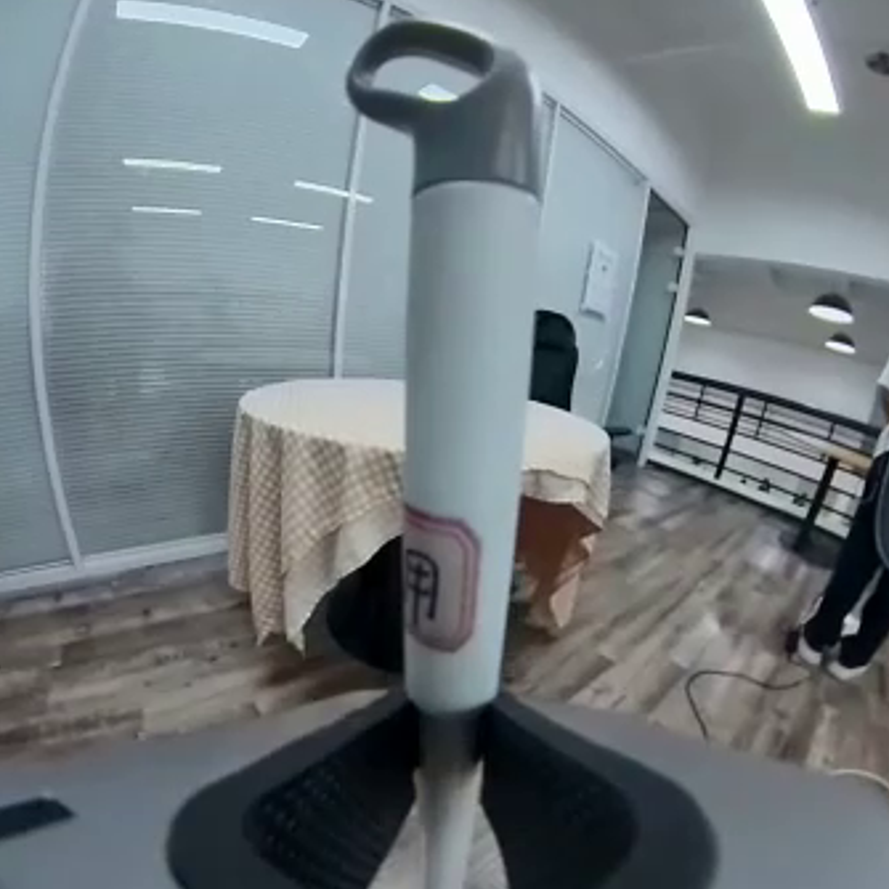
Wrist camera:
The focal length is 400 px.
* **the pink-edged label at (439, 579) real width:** 1.6 cm.
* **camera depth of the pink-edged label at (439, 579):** 7.9 cm.
